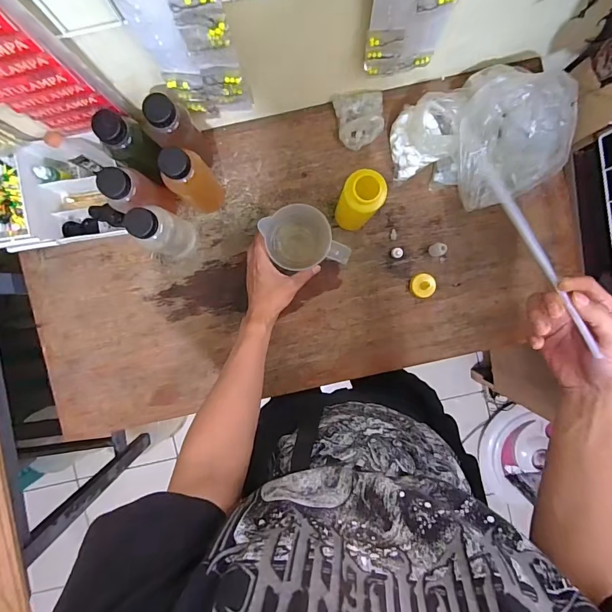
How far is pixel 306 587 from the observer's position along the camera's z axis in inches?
9.78

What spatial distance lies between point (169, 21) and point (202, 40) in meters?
0.036

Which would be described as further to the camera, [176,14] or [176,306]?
[176,306]

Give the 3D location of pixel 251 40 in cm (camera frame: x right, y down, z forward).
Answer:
(-7.6, -36.9, 53.5)

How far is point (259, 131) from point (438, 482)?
0.618m

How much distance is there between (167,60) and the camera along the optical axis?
458mm

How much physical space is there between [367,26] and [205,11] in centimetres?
22.4

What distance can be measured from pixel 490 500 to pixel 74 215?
5.035 feet

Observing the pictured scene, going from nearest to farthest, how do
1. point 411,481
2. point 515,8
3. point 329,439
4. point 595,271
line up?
1. point 411,481
2. point 329,439
3. point 515,8
4. point 595,271

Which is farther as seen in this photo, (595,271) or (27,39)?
(595,271)

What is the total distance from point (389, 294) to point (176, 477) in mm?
463

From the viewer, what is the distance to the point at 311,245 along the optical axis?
704 mm

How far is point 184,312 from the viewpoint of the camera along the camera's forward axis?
704mm

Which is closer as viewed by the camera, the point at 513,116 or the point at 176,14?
the point at 176,14

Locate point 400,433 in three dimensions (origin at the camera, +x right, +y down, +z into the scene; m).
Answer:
(0.114, 0.154, 0.465)

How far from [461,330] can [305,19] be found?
21.78 inches

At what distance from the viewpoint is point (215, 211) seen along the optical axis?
0.702 metres

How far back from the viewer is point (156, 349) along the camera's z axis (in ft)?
2.321

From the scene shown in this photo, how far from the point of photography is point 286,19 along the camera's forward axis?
0.525m

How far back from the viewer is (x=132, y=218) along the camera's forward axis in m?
0.511

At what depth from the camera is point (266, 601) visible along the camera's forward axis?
243 mm

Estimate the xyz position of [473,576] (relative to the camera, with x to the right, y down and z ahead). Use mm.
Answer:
(114, 185, 263)

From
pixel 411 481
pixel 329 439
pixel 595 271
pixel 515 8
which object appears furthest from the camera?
pixel 595 271
